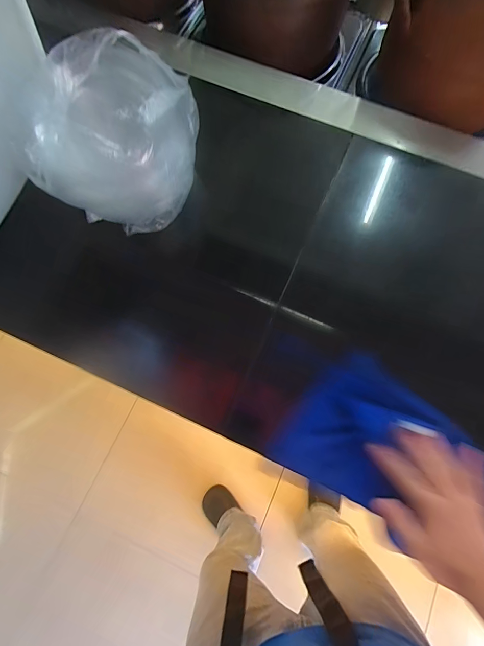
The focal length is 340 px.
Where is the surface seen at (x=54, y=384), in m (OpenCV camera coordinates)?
(-0.630, 0.205, 1.144)

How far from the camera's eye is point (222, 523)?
1.120 m

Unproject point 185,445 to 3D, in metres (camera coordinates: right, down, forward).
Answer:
(-0.239, 0.516, 1.427)

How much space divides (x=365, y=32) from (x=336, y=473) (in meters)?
0.837

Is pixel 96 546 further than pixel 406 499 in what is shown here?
Yes

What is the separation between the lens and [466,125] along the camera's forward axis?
58.7cm

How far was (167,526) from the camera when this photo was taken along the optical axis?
140.9 cm

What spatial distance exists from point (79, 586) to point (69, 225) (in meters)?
1.330

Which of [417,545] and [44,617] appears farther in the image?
[44,617]

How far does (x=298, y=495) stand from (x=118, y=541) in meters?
0.737

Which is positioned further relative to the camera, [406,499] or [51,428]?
[51,428]

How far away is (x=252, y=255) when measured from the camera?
71.0cm

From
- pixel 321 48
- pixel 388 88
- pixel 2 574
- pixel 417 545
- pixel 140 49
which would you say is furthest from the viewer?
pixel 2 574

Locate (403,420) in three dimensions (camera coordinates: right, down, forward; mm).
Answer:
(192, 116, 405)

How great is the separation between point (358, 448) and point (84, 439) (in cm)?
114.1

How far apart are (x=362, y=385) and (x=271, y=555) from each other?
1.009m

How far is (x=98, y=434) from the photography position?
1253 mm

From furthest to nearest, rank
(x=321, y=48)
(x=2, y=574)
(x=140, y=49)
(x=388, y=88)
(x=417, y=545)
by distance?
(x=2, y=574) > (x=321, y=48) > (x=388, y=88) > (x=140, y=49) > (x=417, y=545)

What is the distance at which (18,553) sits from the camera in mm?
1168

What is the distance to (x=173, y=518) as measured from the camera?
1421 millimetres

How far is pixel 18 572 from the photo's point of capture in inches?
46.41

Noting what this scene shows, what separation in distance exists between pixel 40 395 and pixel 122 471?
0.435 metres

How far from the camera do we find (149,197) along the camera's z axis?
43.7 centimetres
